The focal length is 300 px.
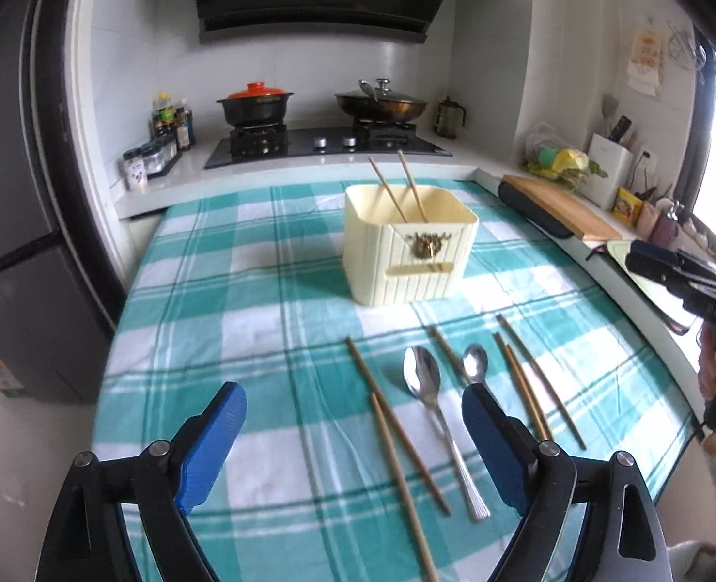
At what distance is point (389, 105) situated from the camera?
2.610ft

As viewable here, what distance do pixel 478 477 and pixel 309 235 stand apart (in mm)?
464

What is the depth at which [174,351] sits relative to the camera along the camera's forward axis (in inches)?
12.64

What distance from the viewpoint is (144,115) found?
69.4 cm

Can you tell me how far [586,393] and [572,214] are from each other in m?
0.47

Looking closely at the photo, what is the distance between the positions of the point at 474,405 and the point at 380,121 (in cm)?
97.5

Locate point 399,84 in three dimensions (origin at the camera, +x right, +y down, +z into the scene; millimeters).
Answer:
(189, -916, 1089)

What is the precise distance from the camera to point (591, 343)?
1.217 feet

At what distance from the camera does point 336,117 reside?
1.13m

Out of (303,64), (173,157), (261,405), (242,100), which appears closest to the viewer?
(261,405)

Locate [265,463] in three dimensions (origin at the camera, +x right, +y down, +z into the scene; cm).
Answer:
(-8.6, 16.0, 23.6)

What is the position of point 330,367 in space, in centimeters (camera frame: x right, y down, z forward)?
(-3.1, 8.6, 32.8)

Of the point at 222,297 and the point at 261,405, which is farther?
the point at 222,297

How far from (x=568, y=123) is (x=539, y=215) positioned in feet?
1.86

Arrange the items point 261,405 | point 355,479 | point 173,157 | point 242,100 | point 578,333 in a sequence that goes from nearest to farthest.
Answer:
point 355,479 → point 261,405 → point 578,333 → point 242,100 → point 173,157

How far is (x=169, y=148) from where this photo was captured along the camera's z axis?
28.79 inches

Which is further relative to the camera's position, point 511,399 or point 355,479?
point 511,399

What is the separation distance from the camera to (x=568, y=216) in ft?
1.80

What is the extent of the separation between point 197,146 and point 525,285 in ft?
3.76

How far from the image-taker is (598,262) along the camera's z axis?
471mm

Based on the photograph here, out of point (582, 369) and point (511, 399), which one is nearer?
point (511, 399)

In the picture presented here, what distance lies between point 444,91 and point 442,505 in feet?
4.94

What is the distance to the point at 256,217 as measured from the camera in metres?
0.59
